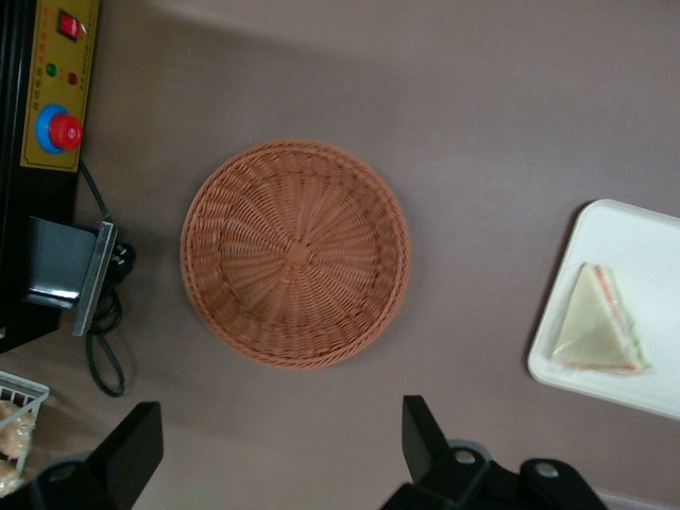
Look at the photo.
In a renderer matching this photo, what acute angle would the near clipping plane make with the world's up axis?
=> around 82 degrees
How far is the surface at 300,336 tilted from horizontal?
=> around 38 degrees
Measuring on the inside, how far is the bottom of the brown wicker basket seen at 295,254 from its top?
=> around 0.04 m
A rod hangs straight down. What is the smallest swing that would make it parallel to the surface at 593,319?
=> around 89 degrees
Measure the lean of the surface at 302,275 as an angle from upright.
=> around 89 degrees
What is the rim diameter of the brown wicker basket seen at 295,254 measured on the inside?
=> around 0.27 m
